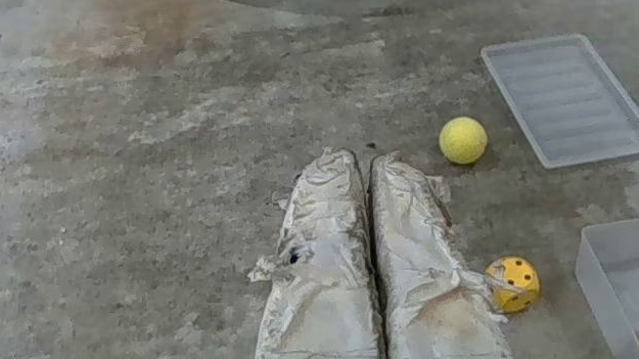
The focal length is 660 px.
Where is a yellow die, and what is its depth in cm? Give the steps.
Pixel: (515, 281)
Endpoints: (507, 257), (522, 309)
Size in the image = sqrt((522 - 507)^2 + (309 - 257)^2) = 54 px
Actual size: about 6.4 cm
Distance from the camera = focal length * actual size / size in the image = 660 * 6.4 / 54 = 78.2 cm
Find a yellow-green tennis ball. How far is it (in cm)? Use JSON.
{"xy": [461, 133], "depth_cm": 91.9}
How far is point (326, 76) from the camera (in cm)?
108.5
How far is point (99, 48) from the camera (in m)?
1.159
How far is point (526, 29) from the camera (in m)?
1.139
